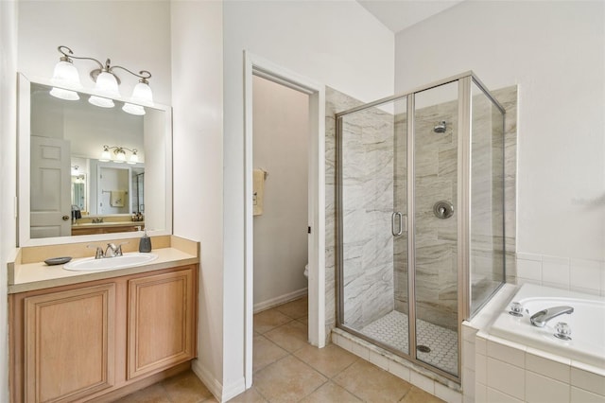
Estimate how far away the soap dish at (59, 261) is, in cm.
162.5
